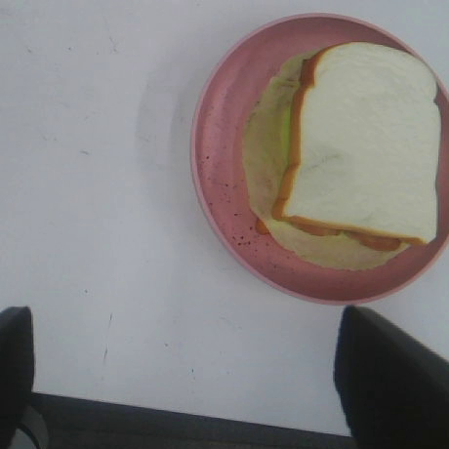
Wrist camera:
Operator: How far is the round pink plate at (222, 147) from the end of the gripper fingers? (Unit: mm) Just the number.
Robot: 255
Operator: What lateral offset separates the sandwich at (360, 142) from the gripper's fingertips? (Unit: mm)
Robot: 120 right
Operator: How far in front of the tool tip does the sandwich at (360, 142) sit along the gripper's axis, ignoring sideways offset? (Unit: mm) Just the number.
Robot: 219
